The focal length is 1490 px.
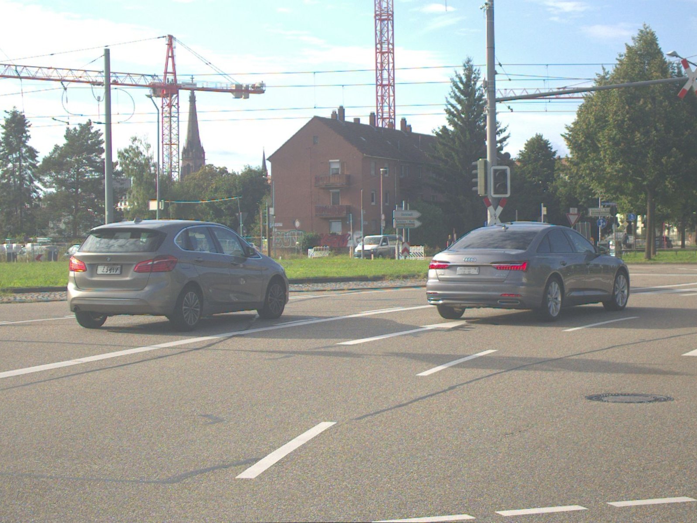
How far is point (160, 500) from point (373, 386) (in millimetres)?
6020

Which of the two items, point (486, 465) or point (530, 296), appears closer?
point (486, 465)

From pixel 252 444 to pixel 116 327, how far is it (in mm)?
11200

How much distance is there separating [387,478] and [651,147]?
6885cm

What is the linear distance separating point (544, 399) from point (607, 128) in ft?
217

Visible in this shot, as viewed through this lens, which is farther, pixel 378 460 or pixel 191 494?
pixel 378 460

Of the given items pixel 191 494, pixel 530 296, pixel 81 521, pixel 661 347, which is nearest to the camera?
pixel 81 521

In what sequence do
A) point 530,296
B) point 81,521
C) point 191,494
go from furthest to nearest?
1. point 530,296
2. point 191,494
3. point 81,521

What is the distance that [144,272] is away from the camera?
66.1ft

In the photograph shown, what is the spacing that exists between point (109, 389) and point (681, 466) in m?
6.15

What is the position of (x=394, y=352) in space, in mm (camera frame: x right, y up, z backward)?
(532, -1063, -17490)

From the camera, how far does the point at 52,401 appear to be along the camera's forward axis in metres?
12.9

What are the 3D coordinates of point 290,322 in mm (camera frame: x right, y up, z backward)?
(-864, -901, -22347)

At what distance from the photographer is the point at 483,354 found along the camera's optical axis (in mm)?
17349

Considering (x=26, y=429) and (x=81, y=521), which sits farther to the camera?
(x=26, y=429)

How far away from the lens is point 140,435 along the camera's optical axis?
35.3 ft

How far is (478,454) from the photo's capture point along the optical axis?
10066mm

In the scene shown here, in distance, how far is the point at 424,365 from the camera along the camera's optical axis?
640 inches

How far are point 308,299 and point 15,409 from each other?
1558 centimetres

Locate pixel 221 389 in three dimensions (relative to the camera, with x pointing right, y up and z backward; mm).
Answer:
(-1179, -1178, -13801)

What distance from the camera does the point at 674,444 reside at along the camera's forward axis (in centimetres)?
1053

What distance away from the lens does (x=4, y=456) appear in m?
9.87

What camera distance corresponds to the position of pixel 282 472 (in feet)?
30.5
